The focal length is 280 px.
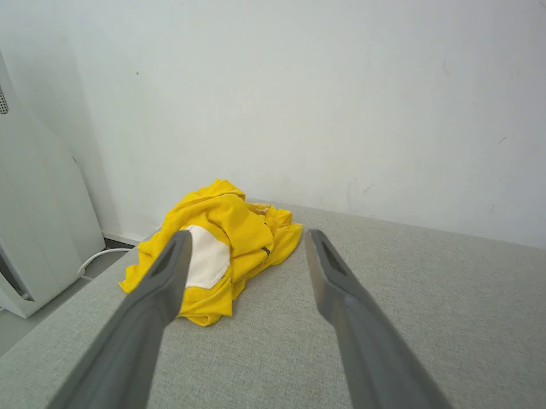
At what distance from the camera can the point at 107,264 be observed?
3.061 ft

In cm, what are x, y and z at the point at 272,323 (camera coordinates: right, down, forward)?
(0.0, 11.4, 26.0)

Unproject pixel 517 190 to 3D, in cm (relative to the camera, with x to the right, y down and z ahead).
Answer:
(44.4, -2.6, 51.1)

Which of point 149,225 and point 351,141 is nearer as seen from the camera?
point 351,141

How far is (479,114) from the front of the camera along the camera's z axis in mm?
486

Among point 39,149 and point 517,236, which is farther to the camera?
point 39,149

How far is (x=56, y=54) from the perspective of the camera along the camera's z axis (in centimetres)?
72.8

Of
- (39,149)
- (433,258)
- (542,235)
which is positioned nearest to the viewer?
(433,258)

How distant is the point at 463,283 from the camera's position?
310 millimetres

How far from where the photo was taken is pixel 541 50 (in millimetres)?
424

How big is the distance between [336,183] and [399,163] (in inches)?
5.08

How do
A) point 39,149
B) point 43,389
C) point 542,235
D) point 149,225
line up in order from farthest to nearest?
1. point 149,225
2. point 39,149
3. point 542,235
4. point 43,389

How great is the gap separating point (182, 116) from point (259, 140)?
0.675 ft

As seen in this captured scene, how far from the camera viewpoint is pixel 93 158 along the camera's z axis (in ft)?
2.78

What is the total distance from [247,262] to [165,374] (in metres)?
0.13

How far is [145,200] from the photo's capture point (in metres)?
0.85

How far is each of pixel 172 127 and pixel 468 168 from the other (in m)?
0.65

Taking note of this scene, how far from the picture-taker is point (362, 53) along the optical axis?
0.51 m

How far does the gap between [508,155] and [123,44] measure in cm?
83.8

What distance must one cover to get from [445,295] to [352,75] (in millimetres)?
410

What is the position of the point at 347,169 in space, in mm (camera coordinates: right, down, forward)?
(158, -73, 602)

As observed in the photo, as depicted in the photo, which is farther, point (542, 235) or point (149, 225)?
point (149, 225)

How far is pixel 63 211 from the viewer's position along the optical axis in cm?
79.2
